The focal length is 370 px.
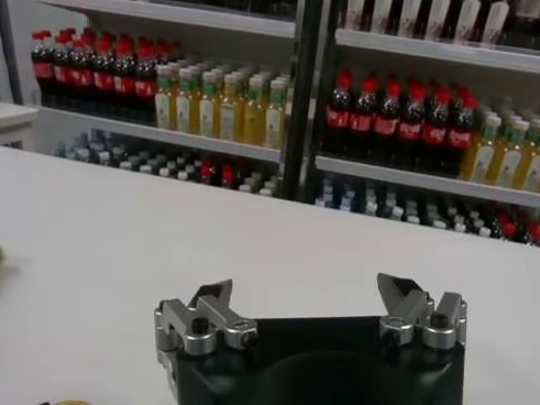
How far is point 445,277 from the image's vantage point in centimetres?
46.6

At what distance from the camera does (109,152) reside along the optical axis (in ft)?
4.53

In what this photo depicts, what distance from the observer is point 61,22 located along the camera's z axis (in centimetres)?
175.6

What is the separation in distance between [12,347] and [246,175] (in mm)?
1025

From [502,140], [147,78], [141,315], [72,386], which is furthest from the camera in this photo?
[147,78]

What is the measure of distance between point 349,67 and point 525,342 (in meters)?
1.06

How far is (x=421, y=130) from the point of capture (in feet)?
3.37

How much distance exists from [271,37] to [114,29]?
62.5 cm

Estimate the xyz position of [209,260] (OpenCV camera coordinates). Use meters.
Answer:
(-0.074, 0.072, 0.462)

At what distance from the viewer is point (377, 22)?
0.97 metres

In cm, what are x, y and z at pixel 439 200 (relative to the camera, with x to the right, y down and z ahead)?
(60.6, -0.6, 125.6)

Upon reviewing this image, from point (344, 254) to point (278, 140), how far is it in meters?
0.68

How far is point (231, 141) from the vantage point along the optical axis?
3.812ft

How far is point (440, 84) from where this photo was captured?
3.860 ft

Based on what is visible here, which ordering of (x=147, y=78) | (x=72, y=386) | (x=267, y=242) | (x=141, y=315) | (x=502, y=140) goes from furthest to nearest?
(x=147, y=78) > (x=502, y=140) > (x=267, y=242) > (x=141, y=315) > (x=72, y=386)

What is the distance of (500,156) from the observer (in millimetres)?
983

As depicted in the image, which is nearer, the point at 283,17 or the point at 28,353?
the point at 28,353

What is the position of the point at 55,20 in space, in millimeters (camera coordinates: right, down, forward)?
(-973, -828, 1741)

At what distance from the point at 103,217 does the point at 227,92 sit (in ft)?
2.28

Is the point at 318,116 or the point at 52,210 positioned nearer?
the point at 52,210

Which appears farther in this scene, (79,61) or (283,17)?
(79,61)

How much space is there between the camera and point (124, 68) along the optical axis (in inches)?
46.03

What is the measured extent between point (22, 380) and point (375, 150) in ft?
3.20
